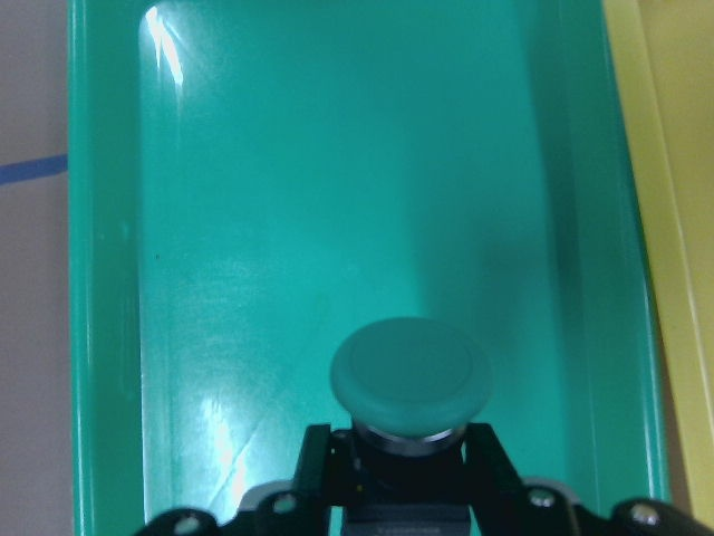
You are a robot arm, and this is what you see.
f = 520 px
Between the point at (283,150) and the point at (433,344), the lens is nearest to the point at (433,344).
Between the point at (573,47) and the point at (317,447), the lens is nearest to the point at (317,447).
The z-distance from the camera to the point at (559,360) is 9.3 inches.
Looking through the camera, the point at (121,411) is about 9.4 inches away.
